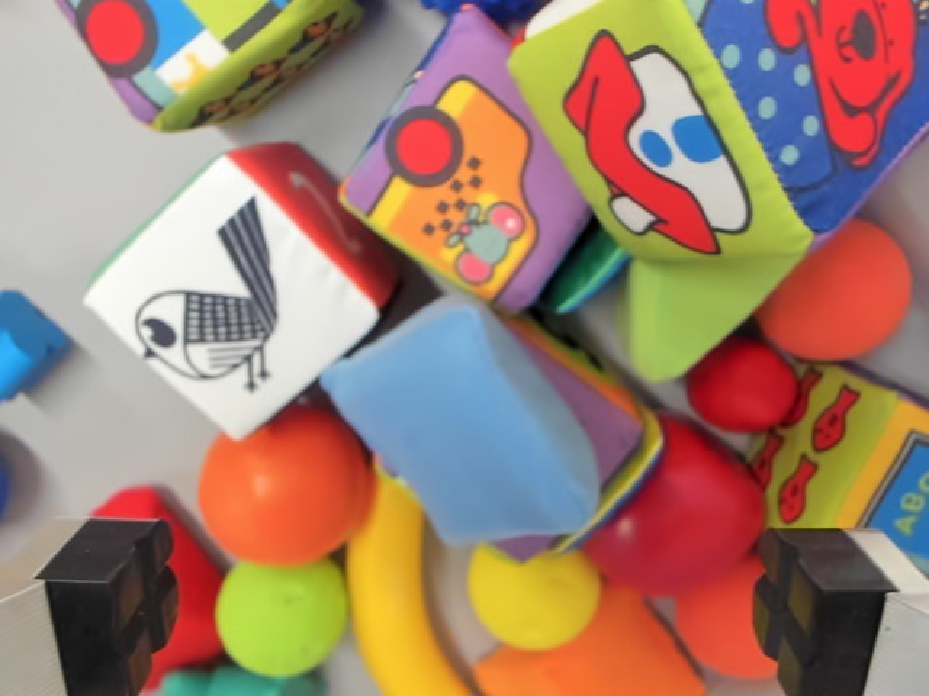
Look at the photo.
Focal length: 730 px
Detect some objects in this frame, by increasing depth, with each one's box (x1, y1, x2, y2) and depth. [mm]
blue sponge block: [322, 299, 599, 545]; 211 mm
white bird fabric cube: [84, 144, 396, 438]; 265 mm
orange ball: [756, 219, 912, 361]; 291 mm
orange ball: [199, 407, 373, 566]; 304 mm
red ball: [585, 415, 764, 594]; 304 mm
red ball: [687, 336, 798, 432]; 319 mm
yellow ball: [469, 545, 601, 650]; 331 mm
lime green ball: [216, 558, 348, 677]; 333 mm
orange ball: [675, 555, 777, 679]; 346 mm
red plastic toy: [93, 487, 222, 689]; 349 mm
yellow toy banana: [348, 476, 473, 696]; 360 mm

